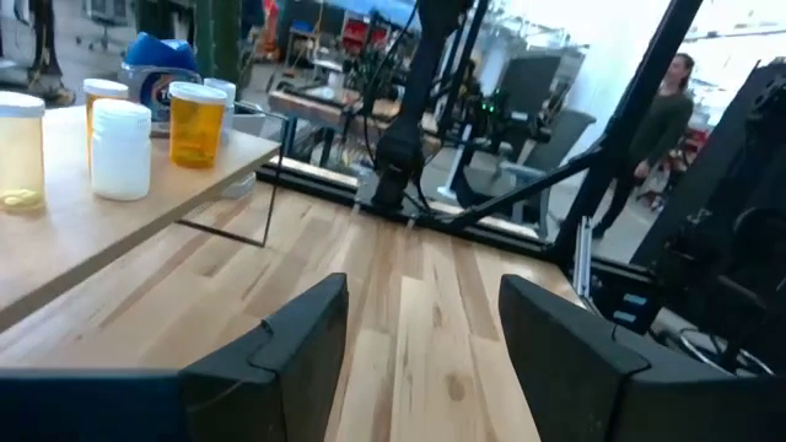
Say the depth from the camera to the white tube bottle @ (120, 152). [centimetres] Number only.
25.1
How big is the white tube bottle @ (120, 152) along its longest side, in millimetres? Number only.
63
